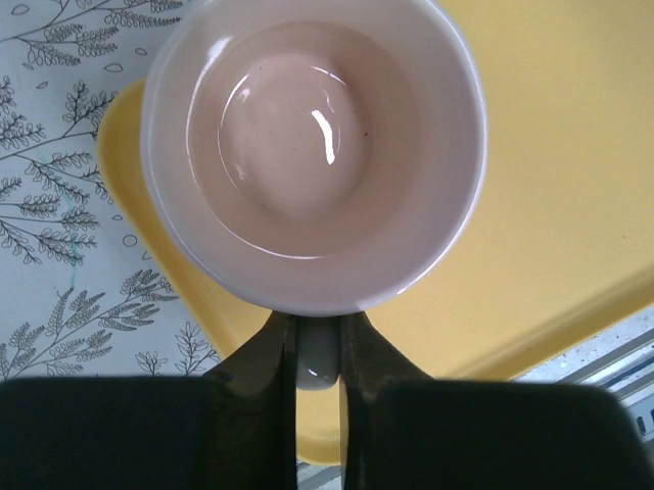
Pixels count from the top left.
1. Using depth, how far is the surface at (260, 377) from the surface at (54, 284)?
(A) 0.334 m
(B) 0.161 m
(B) 0.161 m
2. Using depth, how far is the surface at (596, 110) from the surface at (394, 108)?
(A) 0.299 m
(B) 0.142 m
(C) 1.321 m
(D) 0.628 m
(B) 0.142 m
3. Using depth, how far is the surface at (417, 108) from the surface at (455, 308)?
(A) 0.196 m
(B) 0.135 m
(B) 0.135 m
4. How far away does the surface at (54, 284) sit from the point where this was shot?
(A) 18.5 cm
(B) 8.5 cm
(A) 18.5 cm
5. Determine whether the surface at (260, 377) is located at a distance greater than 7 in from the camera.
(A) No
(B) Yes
(A) No
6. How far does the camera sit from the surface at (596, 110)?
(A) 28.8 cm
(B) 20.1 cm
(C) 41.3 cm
(B) 20.1 cm
